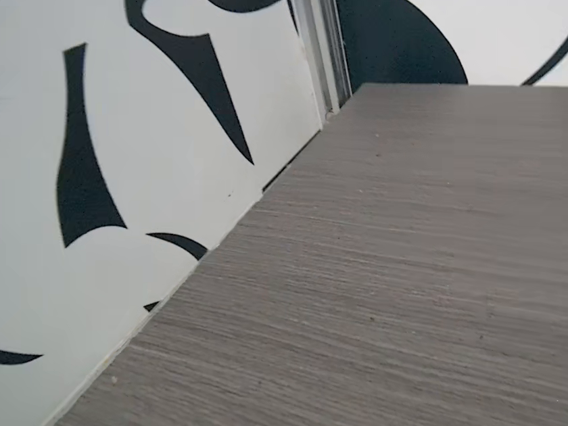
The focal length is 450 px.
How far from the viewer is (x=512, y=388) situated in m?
0.18

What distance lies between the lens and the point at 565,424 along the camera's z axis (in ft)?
0.52

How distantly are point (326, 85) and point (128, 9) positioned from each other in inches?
9.28

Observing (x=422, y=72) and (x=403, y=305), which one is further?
(x=422, y=72)

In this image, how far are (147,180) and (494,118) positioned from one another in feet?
0.93

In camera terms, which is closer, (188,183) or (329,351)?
(329,351)

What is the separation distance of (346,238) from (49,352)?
201 millimetres

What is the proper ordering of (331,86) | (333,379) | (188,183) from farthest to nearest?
(331,86), (188,183), (333,379)

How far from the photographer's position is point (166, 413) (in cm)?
23.1

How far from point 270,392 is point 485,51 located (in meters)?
0.38

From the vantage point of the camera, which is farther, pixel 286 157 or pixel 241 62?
pixel 286 157

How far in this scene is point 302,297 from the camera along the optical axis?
0.878 feet

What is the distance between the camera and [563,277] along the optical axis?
21.7 centimetres

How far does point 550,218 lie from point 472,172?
0.242 feet

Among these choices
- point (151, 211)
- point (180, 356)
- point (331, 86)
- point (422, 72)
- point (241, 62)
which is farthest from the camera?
point (331, 86)

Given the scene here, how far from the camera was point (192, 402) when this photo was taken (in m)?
0.23

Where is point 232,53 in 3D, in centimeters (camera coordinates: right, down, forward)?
(-3.9, -13.0, 43.7)

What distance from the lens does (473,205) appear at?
0.29 m

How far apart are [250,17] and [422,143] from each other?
19.7 centimetres

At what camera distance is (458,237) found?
0.27 m

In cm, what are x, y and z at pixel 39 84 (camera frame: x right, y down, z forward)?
(-13.7, -6.7, 31.4)

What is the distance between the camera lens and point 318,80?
53.4cm

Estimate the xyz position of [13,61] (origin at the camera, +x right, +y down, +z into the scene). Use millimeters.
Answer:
(-144, -76, 303)
